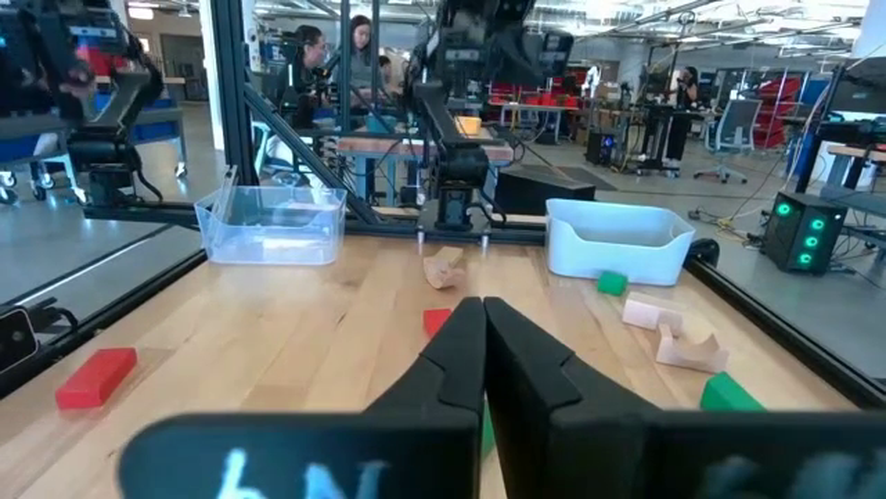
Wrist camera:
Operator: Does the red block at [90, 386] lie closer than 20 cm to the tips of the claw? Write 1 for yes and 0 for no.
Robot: 0
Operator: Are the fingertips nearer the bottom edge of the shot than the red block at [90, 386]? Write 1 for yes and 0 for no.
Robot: 0
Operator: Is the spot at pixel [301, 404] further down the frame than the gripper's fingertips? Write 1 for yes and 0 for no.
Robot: 1
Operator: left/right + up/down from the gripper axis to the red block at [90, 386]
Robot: left 292 mm / down 173 mm
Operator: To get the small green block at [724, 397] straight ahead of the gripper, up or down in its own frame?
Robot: down
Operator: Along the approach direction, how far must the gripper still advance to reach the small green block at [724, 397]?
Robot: 205 mm
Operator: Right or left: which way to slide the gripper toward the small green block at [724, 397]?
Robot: right
